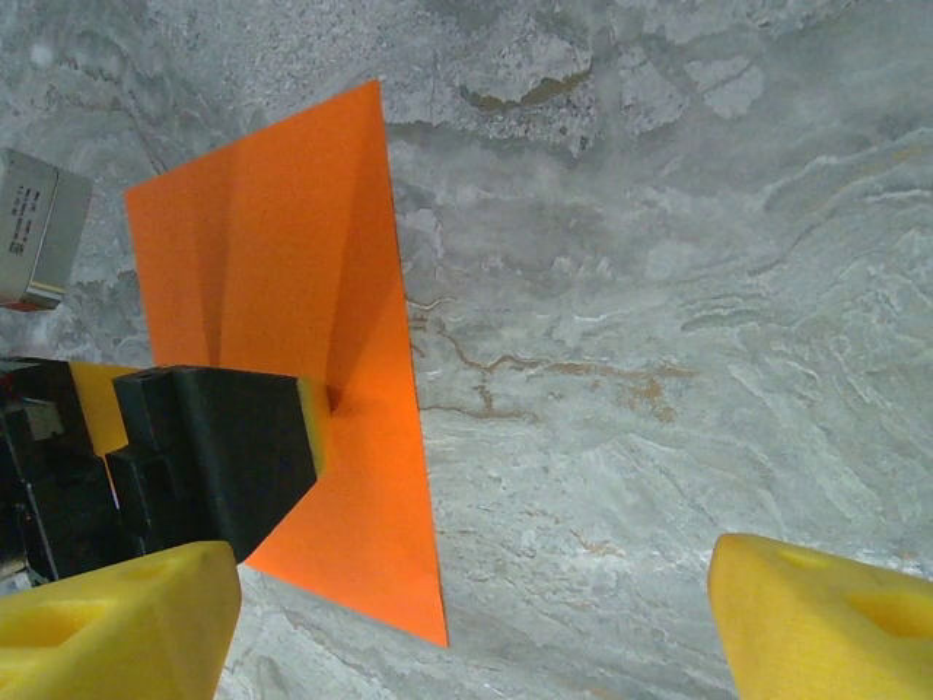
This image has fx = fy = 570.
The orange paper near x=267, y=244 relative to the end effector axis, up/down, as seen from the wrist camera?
up by 1.3 centimeters
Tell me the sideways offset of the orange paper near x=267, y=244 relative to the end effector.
left by 8.2 centimeters
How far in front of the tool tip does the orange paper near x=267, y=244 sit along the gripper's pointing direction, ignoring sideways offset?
~15.7 centimeters
